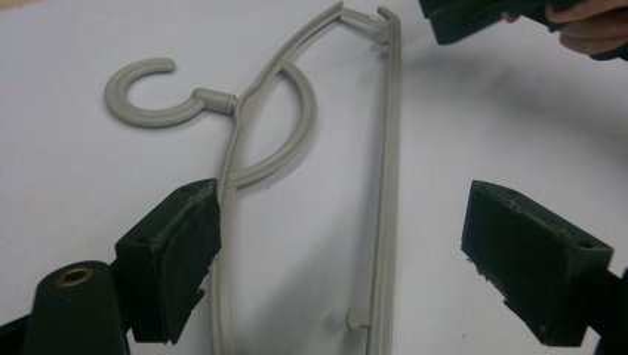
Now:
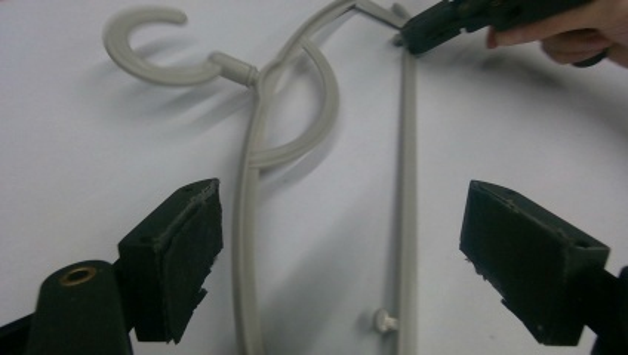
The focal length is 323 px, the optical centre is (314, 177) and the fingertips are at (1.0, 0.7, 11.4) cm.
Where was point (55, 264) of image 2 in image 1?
[44, 268]
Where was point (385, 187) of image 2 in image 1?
[364, 193]
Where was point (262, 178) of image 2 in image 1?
[239, 193]
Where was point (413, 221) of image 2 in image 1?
[392, 225]
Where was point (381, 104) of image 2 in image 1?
[361, 113]
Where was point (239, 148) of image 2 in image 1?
[216, 167]
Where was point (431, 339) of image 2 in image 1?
[404, 337]
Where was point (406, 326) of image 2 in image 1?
[379, 324]
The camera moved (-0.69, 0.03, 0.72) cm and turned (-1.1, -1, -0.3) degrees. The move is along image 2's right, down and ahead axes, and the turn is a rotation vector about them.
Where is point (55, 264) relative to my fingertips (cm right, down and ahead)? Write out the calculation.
In image 1: (44, 268)
Lens distortion: small
Without the rotation = (44, 268) rotated by (1.1, 1, 0.3) degrees = (54, 259)
Shift in y = 259 − 264 = -5 px, too small to triangulate
Depth ≈ 13.9 cm
Right of the camera ≈ -11.3 cm
Down from the camera ≈ 3.8 cm
From the fingertips = (right, down, depth) − fingertips = (-11.3, 3.8, 13.9) − (1.0, 0.7, 11.4) = (-12.3, 3.1, 2.5) cm
Is that point where the fingertips would close? no
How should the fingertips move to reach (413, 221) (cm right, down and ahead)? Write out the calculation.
In image 1: (392, 225)
Lens distortion: small
Without the rotation = (392, 225) rotated by (1.1, 1, 0.3) degrees = (398, 219)
Shift in x = 398 − 413 = -15 px
Pixels from centre = 398 − 314 = 84 px
Depth = (focal length × move right − pixels from centre × move ahead) ÷ shift = (323 × (-0.69) − 84 × 0.72) ÷ (-15) = (-222.87 − 60.48) ÷ (-15) = -283.35 ÷ (-15) = 18.9 cm
Right of the camera = (x − centre x) × depth ÷ focal length = (413 − 314) × 18.9 ÷ 323 = 5.8 cm
Down from the camera = (y − centre y) × depth ÷ focal length = (221 − 177) × 18.9 ÷ 323 = 2.6 cm
From the fingertips = (right, down, depth) − fingertips = (5.8, 2.6, 18.9) − (1.0, 0.7, 11.4) = (4.8, 1.9, 7.5) cm
Is that point where the fingertips would close? no
